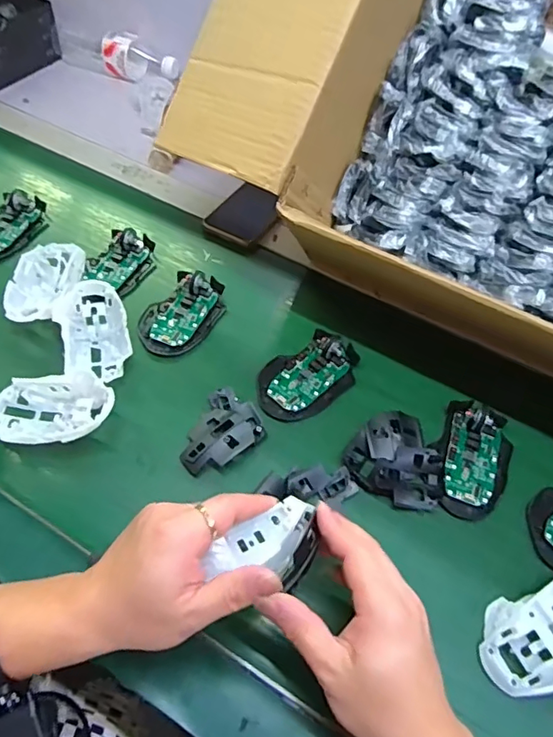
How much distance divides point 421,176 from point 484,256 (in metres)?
0.109

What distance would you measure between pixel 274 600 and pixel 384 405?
0.247 m

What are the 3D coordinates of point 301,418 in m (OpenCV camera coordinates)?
(0.025, 0.049, 0.498)

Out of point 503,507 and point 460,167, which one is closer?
point 503,507

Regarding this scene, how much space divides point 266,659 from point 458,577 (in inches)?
6.60

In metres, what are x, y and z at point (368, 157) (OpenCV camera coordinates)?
(0.105, -0.242, 0.589)

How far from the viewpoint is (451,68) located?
53.9 centimetres

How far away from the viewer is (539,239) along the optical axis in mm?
537

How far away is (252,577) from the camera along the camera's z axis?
304mm

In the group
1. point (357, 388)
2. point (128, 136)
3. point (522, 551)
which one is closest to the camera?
point (522, 551)

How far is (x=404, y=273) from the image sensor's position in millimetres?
574

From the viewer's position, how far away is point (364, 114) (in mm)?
567

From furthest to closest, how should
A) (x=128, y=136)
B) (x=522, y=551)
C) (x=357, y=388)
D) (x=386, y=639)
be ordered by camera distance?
(x=128, y=136)
(x=357, y=388)
(x=522, y=551)
(x=386, y=639)

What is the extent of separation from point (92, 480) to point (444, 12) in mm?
593

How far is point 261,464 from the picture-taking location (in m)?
0.469

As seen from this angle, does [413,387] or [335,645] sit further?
[413,387]

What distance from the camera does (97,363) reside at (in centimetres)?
52.2

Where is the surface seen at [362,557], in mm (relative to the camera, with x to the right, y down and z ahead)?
(56, 123, 333)

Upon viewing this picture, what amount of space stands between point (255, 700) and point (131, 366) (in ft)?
1.017

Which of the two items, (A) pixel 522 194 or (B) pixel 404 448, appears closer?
(B) pixel 404 448

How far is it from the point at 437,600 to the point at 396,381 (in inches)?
8.41

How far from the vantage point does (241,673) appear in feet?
1.228

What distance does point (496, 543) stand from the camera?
436 millimetres
